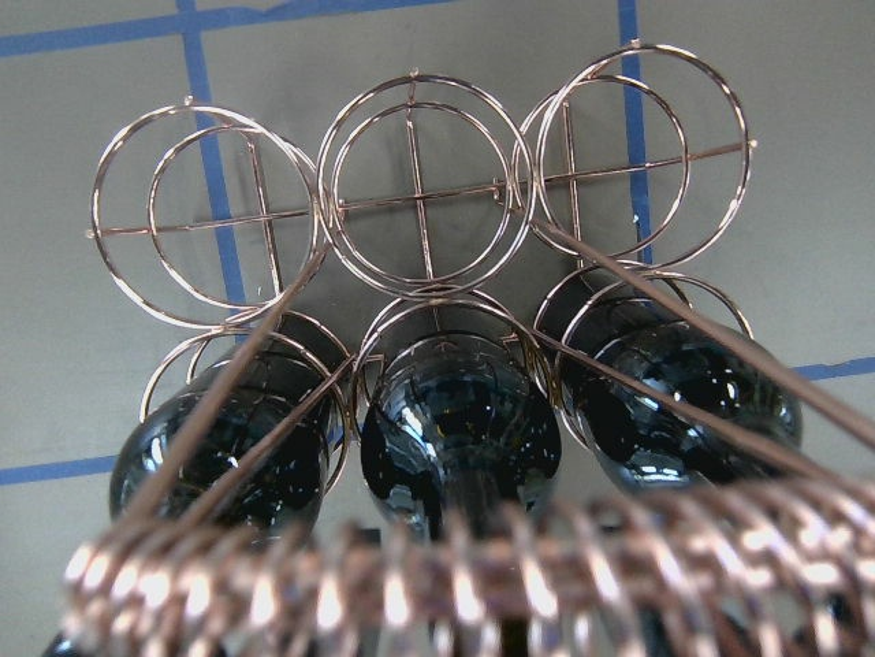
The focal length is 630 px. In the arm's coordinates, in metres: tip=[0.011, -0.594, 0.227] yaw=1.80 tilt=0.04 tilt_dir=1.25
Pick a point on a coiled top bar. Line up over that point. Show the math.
Coiled top bar: at (451, 581)
Where the gripper would land: (450, 385)
Error right in the picture ≈ -0.011 m
Error up in the picture ≈ 0.016 m (measured parallel to the ground, though from here the point appears below the landing spot)
Picture right, in the arm's axes = (cos(yaw), sin(yaw)) = (cos(1.80), sin(1.80)) = (-0.227, 0.974)
Picture up, in the arm's axes = (-sin(yaw), cos(yaw)) = (-0.974, -0.227)
Move = error right × picture right + error up × picture up = -0.011 × (-0.227, 0.974) + 0.016 × (-0.974, -0.227) = (-0.013, -0.014) m
New position = tip + move = (0.011, -0.594) + (-0.013, -0.014) = (-0.002, -0.608) m
Distance to move = √((-0.013)² + (-0.014)²) = 0.019 m
Lined up to begin with (within 0.02 m)? 0.019 < 0.02, so yes
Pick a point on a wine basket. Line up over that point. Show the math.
Wine basket: at (414, 188)
Where the gripper would land: (450, 385)
Error right in the picture ≈ -0.018 m
Error up in the picture ≈ 0.116 m
Picture right, in the arm's axes = (cos(yaw), sin(yaw)) = (cos(1.80), sin(1.80)) = (-0.227, 0.974)
Picture up, in the arm's axes = (-sin(yaw), cos(yaw)) = (-0.974, -0.227)
Move = error right × picture right + error up × picture up = -0.018 × (-0.227, 0.974) + 0.116 × (-0.974, -0.227) = (-0.109, -0.044) m
New position = tip + move = (0.011, -0.594) + (-0.109, -0.044) = (-0.098, -0.638) m
Distance to move = √((-0.109)² + (-0.044)²) = 0.118 m
Lined up to begin with (within 0.02 m)? 0.118 ≥ 0.02, so no
